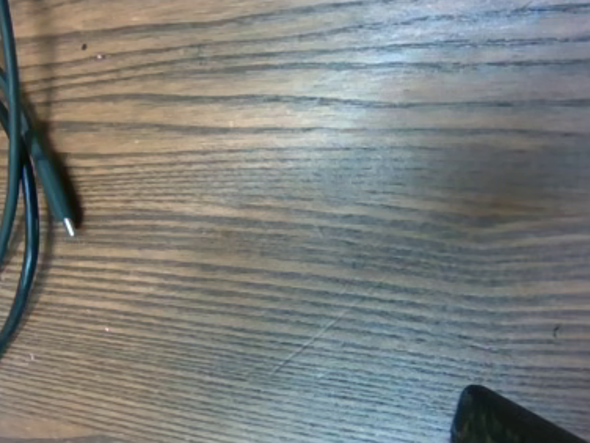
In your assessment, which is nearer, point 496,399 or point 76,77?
point 496,399

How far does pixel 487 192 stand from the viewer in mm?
145

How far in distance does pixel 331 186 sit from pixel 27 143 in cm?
10.8

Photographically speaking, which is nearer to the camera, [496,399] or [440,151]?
[496,399]

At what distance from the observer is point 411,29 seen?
0.14m

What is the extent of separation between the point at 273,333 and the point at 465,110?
0.287 ft

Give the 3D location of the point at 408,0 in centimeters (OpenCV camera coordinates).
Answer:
(2.9, -5.8, 14.0)

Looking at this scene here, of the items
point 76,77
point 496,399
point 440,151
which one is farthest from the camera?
point 76,77

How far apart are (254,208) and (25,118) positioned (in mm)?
91

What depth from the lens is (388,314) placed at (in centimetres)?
15.8

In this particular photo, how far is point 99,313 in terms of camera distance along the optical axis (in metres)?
0.18

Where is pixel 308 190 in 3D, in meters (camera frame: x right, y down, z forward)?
(0.003, -0.009, 0.156)

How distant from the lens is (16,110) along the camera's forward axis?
0.16 meters

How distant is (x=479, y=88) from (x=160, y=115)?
0.09 metres

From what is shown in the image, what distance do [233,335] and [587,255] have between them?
10.3cm

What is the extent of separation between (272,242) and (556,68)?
0.286ft

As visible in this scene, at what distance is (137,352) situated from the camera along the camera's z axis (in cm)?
18.3

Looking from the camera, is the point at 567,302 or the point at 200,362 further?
the point at 200,362

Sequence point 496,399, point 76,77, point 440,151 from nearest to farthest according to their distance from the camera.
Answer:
point 496,399
point 440,151
point 76,77

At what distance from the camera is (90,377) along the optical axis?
191 millimetres

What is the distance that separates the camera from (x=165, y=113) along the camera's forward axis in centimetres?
16.2

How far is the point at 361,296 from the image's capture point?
15.9 cm

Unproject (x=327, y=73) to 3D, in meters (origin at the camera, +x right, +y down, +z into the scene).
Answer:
(0.009, -0.042, 0.149)
